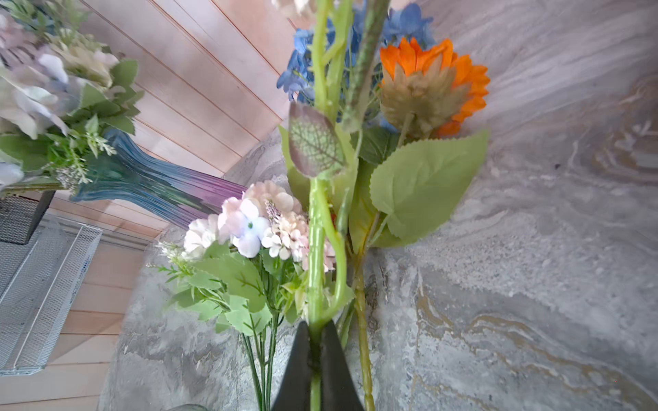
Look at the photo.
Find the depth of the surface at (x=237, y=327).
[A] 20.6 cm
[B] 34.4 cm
A
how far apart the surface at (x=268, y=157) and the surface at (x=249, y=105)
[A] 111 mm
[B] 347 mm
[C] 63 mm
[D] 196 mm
A
